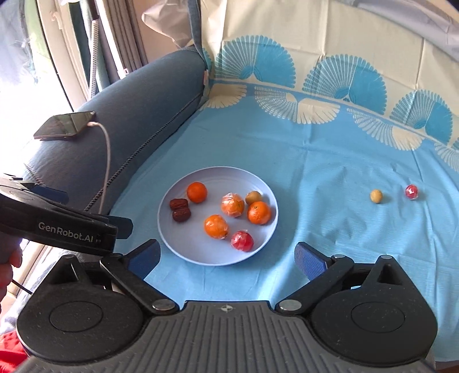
1. If the length of the red wrapped fruit at pixel (242, 240) is found by multiplying the length of the pale lilac plate at pixel (200, 256) by some factor, would a factor smaller than 1 be wrong?
No.
2. If a tape measure were stretched from the small tan fruit at pixel (375, 195) to the red wrapped fruit at pixel (242, 240), which way would it unroll in the image, left or right?
Left.
3. Someone faces the lens and wants the red wrapped fruit at pixel (242, 240). Starting from the small tan fruit at pixel (375, 195), which way should they reach, their left or right?
Right.
4. If held right in front of the wrist camera, which would block less of the view, the red wrapped fruit at pixel (242, 240) or the pale lilac plate at pixel (200, 256)?
The red wrapped fruit.
